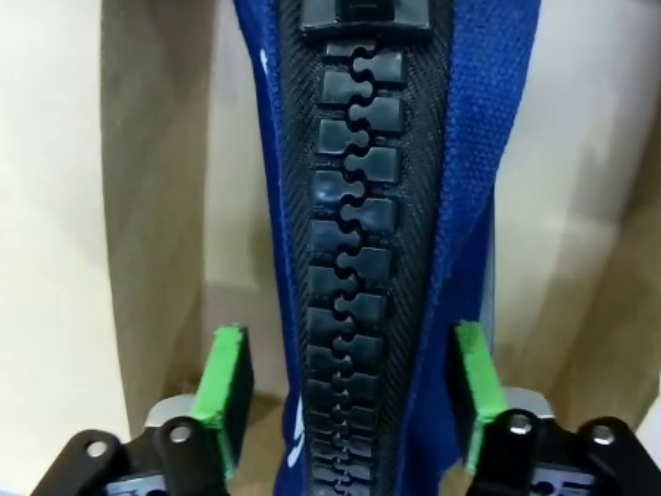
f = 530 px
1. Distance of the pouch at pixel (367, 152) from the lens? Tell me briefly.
Estimated at 0.081 meters.
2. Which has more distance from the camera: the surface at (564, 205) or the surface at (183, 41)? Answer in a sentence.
It would be the surface at (564, 205).
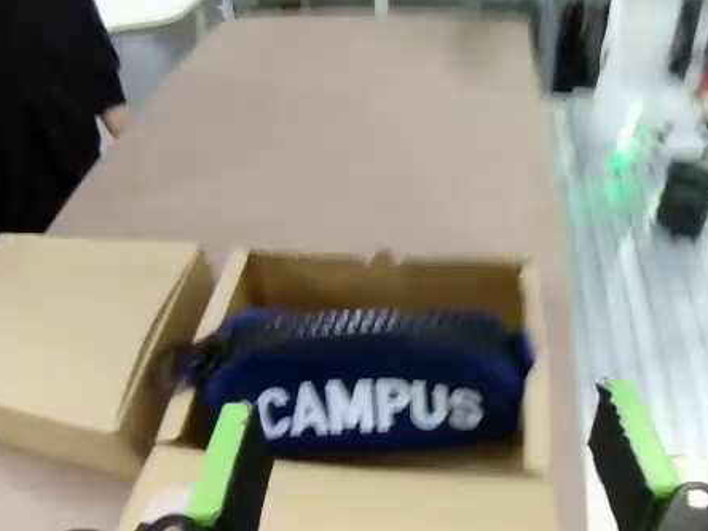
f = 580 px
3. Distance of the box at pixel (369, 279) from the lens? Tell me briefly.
Estimated at 0.474 meters.
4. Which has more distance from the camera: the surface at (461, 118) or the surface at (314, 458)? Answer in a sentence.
It would be the surface at (461, 118).
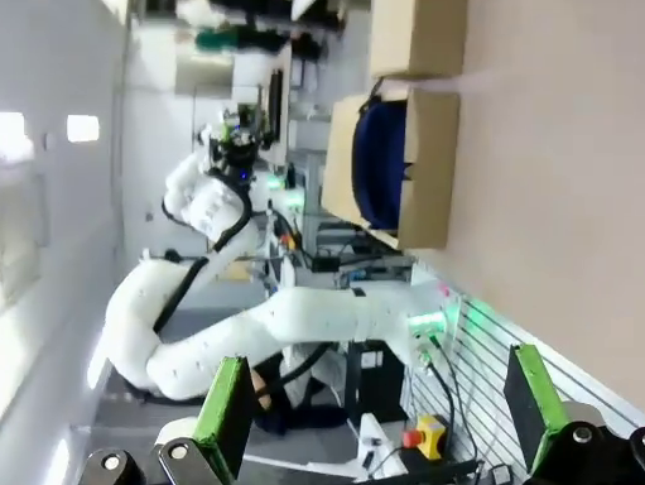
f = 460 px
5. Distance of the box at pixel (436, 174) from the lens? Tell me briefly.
Estimated at 0.674 meters.
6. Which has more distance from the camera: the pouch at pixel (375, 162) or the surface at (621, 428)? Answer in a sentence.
It would be the pouch at pixel (375, 162).
